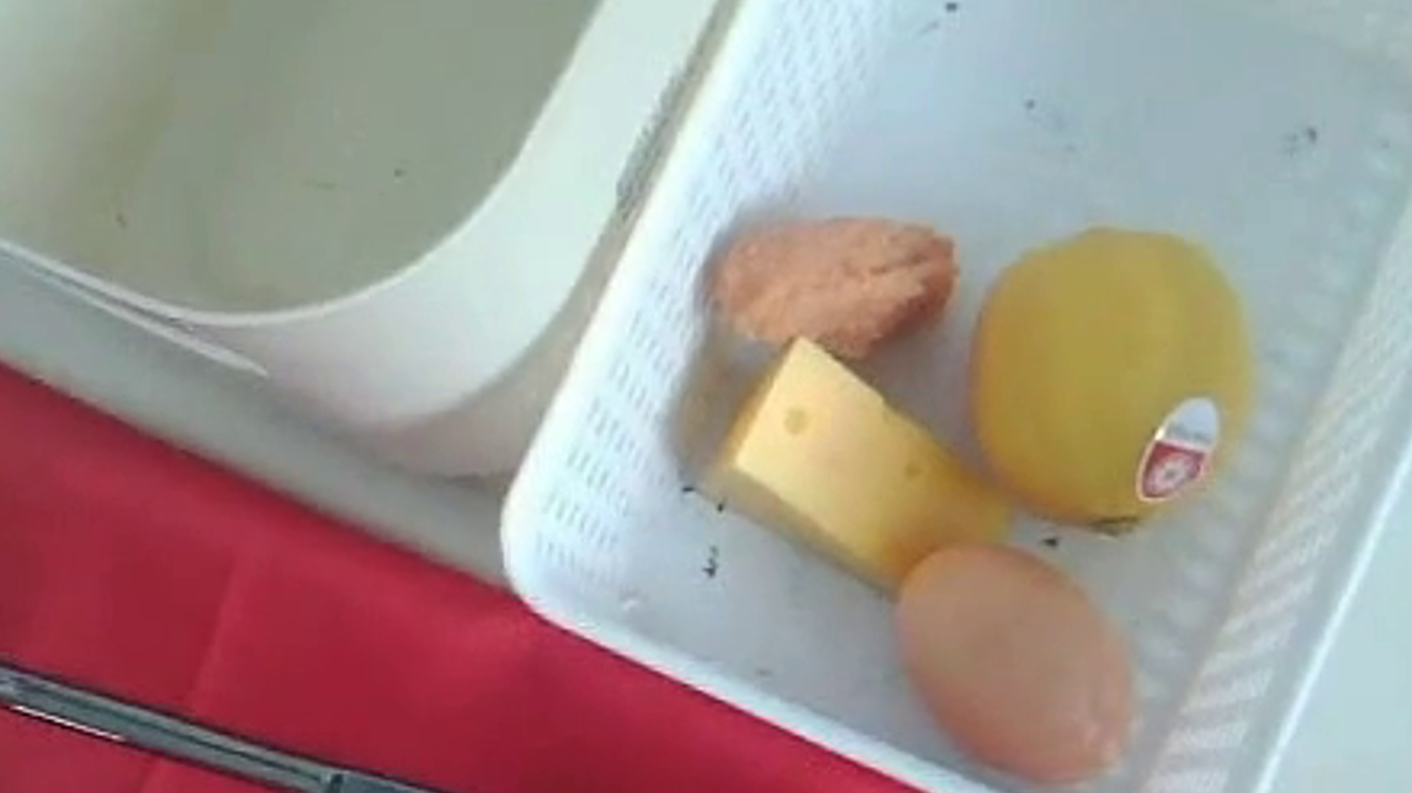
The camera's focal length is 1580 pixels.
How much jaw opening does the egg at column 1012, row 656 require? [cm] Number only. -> 5.9
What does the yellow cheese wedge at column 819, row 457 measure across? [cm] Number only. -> 3.5
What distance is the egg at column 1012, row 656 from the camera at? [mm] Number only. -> 337
